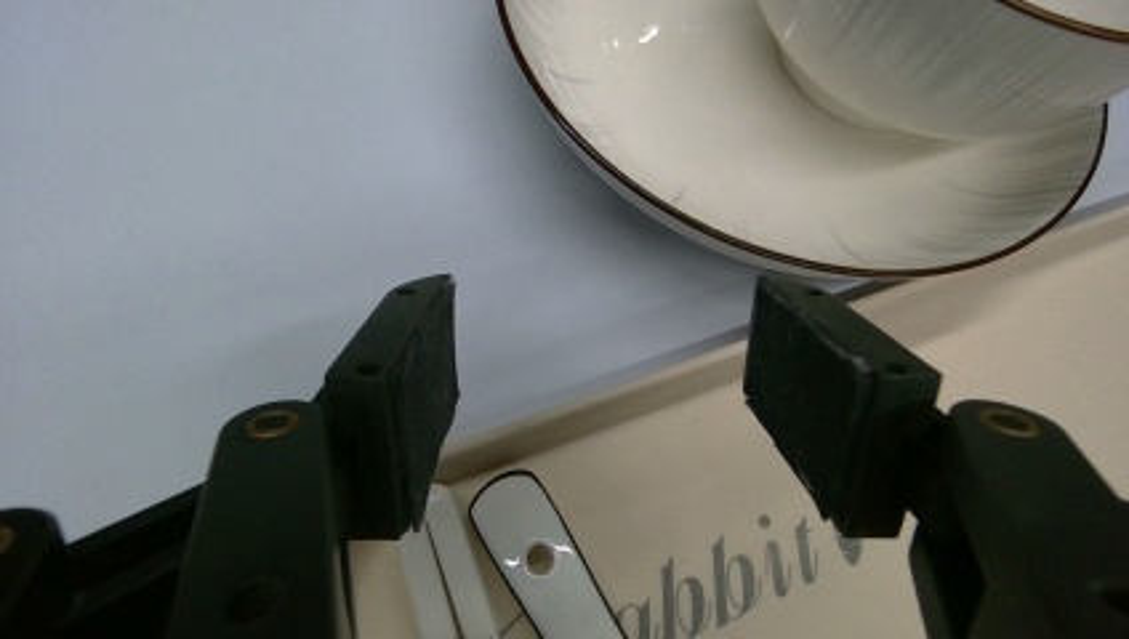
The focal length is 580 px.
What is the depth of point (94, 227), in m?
0.142
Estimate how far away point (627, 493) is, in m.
0.134
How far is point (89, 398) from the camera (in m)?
0.128
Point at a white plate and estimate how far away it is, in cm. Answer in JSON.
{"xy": [816, 195], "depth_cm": 17.1}
